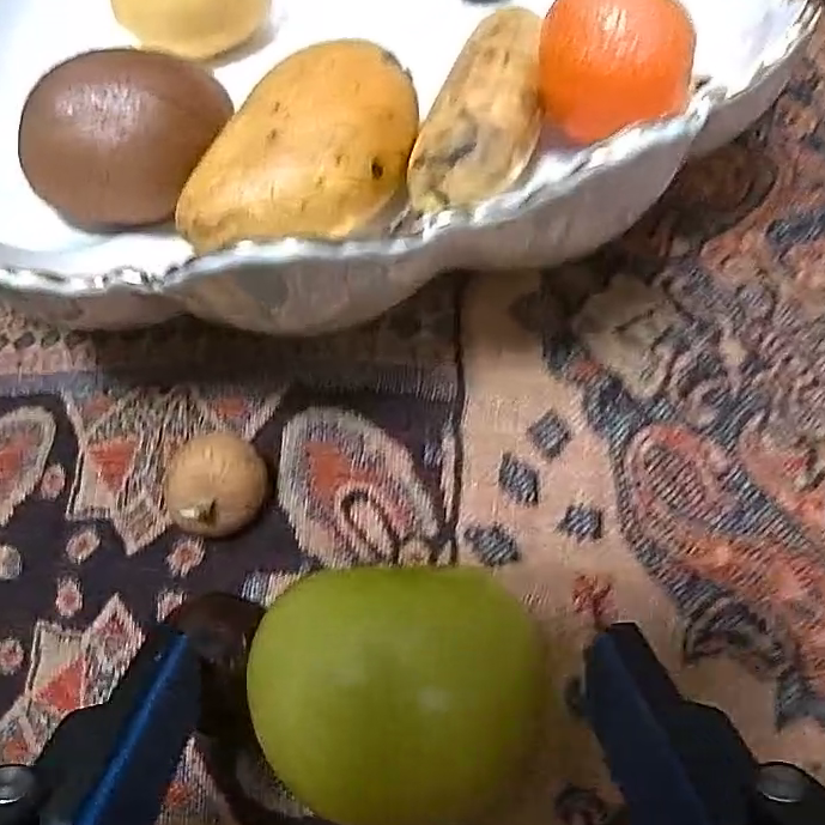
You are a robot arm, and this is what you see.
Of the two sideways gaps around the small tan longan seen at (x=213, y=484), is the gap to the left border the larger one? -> no
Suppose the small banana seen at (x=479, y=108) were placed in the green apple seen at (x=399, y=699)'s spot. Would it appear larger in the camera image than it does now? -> yes
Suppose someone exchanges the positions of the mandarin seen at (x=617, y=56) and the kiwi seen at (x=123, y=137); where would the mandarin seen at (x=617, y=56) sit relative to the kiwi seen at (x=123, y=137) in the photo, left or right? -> left
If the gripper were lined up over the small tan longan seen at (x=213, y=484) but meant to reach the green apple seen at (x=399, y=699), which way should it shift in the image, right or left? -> right
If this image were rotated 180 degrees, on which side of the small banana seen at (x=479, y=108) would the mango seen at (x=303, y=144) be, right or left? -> right
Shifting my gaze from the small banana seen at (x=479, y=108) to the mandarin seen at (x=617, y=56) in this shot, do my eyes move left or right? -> right
